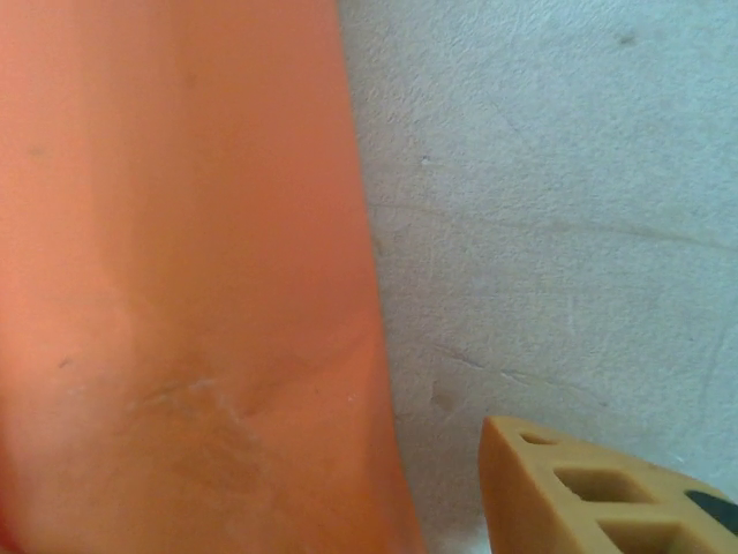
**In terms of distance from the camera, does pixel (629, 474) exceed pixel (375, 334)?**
no

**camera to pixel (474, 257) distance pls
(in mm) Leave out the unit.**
95

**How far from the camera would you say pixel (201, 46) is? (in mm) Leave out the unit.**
88

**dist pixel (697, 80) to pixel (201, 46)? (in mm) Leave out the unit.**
92

